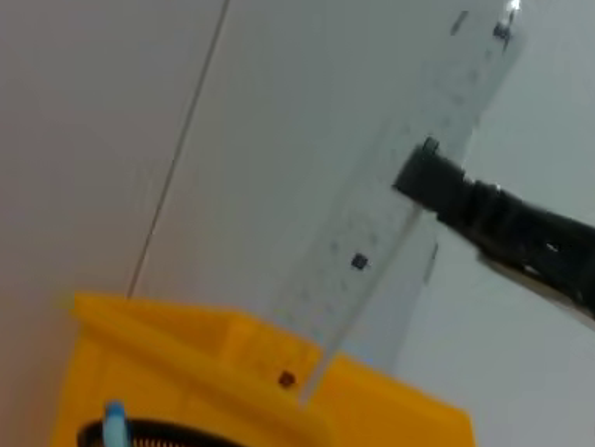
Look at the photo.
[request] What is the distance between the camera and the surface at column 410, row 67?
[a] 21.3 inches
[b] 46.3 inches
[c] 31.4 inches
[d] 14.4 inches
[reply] [c]
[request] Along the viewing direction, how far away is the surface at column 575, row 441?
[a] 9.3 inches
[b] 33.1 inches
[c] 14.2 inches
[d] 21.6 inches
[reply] [b]
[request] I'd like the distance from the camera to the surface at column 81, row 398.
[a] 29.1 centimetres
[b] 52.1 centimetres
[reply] [b]
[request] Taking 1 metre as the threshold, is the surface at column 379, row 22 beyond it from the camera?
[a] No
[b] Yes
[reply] [a]
